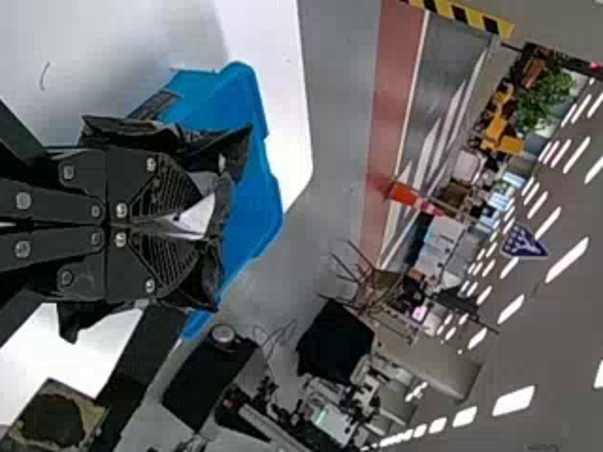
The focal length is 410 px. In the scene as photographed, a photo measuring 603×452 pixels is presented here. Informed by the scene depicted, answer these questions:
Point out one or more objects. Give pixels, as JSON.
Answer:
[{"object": "crumpled packet", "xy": [228, 170]}]

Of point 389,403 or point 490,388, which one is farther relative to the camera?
point 389,403

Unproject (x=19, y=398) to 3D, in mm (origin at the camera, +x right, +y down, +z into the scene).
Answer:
(-306, 188, 463)

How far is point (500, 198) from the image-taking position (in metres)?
8.503

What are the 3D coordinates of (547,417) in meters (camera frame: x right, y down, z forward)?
(2.453, 1.913, 3.883)

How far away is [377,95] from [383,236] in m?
3.070

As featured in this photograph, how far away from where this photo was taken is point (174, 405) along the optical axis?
7.408ft

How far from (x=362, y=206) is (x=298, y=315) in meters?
1.308

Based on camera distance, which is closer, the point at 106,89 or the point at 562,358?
the point at 106,89

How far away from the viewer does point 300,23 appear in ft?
6.274

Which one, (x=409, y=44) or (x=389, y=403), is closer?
(x=409, y=44)

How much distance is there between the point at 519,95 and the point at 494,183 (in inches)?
81.96

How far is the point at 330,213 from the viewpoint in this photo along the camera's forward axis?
3536 mm

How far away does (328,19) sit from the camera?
2.105m

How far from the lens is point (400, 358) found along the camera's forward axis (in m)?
6.704

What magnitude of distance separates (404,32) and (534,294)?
4455mm

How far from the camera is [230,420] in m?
2.387

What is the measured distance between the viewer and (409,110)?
4072mm
